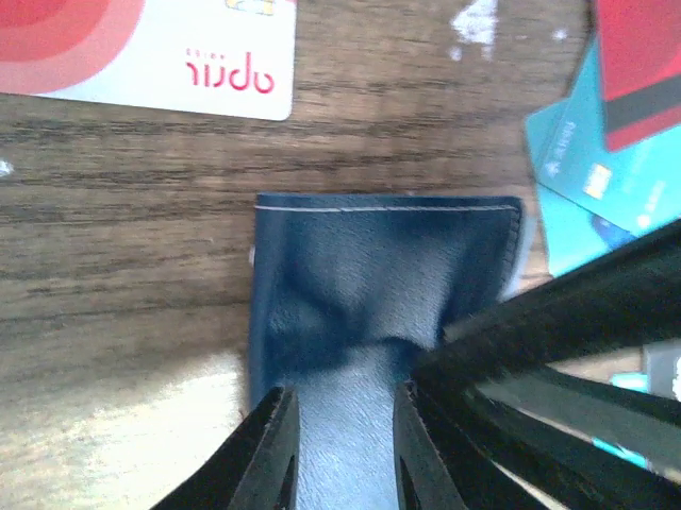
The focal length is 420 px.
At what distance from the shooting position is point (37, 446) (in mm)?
100

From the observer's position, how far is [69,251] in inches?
3.64

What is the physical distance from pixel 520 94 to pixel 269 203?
85 millimetres

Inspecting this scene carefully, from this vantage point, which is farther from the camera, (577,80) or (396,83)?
(577,80)

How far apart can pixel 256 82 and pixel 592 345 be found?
0.291 feet

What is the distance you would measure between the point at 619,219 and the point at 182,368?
0.159m

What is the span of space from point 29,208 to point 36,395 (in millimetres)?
44

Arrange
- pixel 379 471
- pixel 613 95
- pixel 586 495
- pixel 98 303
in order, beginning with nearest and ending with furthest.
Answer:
pixel 586 495 < pixel 98 303 < pixel 379 471 < pixel 613 95

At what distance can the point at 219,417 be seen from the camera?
116 millimetres

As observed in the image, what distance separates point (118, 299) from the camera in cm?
9.9

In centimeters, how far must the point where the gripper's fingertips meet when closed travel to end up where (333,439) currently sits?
2.2

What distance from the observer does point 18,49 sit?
0.081m

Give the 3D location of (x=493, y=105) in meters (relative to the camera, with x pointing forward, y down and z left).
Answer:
(0.125, -0.046, -0.045)

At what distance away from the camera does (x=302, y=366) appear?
0.106 meters

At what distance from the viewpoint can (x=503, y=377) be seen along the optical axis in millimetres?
81

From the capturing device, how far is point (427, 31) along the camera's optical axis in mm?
111

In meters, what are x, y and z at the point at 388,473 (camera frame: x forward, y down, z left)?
(0.120, 0.062, -0.013)

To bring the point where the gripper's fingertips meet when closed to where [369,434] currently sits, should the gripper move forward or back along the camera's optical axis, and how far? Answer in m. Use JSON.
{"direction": "forward", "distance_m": 0.019}

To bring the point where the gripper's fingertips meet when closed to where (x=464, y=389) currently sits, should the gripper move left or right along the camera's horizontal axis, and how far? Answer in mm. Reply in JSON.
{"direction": "right", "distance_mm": 25}

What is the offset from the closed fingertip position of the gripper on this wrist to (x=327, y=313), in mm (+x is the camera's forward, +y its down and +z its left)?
(8, -21, 5)

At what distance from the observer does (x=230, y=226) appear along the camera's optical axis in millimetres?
105

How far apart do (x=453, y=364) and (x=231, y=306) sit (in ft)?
0.190

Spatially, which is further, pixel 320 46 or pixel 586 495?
pixel 320 46

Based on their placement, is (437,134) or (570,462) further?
(437,134)

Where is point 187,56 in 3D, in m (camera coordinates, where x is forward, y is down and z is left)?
(0.092, -0.045, 0.035)

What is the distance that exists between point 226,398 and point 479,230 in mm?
85

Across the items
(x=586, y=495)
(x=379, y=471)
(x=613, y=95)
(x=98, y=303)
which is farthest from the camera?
(x=613, y=95)
